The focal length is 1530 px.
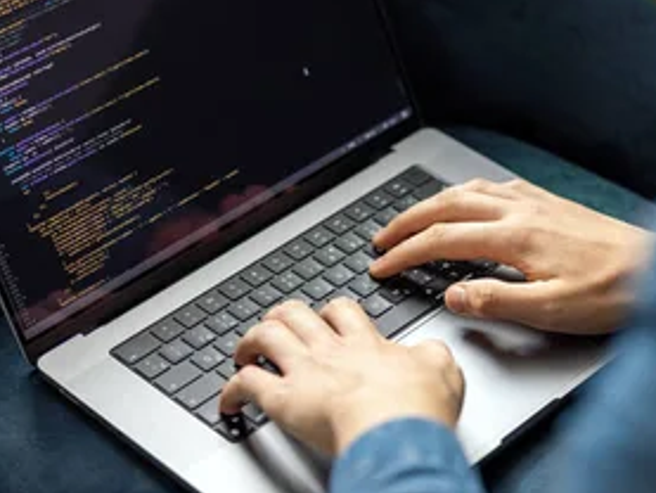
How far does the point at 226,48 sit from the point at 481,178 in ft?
0.71

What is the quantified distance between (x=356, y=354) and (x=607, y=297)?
18 centimetres

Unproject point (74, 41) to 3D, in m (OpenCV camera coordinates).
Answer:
(-0.17, -0.14, 1.02)

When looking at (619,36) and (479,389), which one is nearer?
(479,389)

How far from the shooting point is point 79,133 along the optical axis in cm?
103

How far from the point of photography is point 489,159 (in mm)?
1204

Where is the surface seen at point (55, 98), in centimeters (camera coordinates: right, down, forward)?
(-18, -10, 101)

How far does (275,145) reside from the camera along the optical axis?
3.73 feet

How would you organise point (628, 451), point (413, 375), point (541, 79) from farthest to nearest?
point (541, 79) > point (413, 375) > point (628, 451)

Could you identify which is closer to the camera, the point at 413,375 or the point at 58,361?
the point at 413,375

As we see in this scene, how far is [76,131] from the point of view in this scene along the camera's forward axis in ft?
3.37

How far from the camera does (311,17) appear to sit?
1.15 meters

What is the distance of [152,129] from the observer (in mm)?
1064

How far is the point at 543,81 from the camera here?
1.24 m

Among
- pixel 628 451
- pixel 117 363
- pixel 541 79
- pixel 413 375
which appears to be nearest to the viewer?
pixel 628 451

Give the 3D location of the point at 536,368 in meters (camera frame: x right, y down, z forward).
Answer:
(0.14, 0.08, 0.99)

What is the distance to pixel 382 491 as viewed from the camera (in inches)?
30.0

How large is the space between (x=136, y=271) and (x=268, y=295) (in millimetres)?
93

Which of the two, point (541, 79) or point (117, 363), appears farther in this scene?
point (541, 79)

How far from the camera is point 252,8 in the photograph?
1110 millimetres

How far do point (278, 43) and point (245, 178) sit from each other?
103 millimetres

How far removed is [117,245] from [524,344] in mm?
286

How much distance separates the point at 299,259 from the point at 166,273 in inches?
3.7
